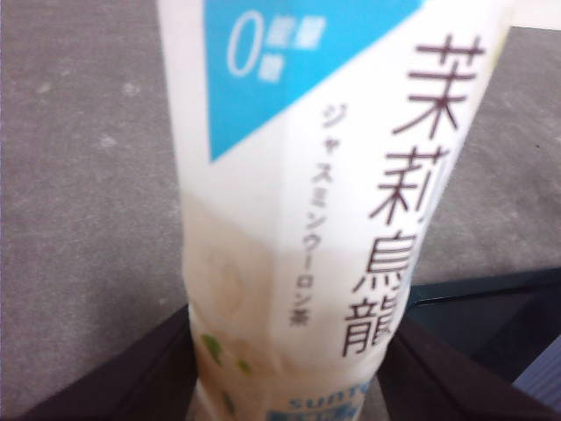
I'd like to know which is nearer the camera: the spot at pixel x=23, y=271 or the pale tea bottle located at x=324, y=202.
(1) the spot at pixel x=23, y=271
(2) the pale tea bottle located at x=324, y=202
(2) the pale tea bottle located at x=324, y=202
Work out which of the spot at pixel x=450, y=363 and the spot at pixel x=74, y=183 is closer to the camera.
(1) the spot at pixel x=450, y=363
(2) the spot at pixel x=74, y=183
(1) the spot at pixel x=450, y=363
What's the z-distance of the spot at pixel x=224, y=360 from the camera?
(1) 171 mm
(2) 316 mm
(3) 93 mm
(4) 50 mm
(3) 93 mm
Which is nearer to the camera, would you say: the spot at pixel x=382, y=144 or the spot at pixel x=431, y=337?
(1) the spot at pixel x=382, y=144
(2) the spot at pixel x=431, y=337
(1) the spot at pixel x=382, y=144
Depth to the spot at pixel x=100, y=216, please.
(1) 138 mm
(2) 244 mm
(2) 244 mm
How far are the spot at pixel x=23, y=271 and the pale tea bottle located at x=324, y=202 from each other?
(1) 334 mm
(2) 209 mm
(2) 209 mm
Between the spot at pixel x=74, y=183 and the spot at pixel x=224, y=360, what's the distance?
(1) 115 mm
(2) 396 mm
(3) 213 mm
(3) 213 mm
